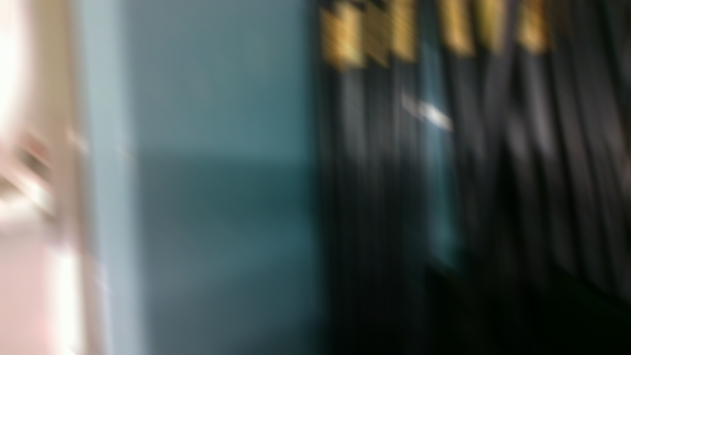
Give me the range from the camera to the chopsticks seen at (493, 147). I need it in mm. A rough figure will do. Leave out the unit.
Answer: 142
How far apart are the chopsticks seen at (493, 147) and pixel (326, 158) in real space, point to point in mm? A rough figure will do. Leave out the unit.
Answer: 58
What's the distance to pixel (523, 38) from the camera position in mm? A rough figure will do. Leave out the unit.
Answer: 144
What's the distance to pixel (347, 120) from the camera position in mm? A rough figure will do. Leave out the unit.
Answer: 163
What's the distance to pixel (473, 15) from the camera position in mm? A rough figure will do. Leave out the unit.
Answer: 150
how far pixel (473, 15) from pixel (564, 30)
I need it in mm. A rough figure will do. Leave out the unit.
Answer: 28
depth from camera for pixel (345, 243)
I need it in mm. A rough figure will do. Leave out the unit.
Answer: 165
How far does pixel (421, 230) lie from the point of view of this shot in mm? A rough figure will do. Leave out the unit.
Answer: 156
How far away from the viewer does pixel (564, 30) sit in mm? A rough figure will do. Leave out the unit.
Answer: 141
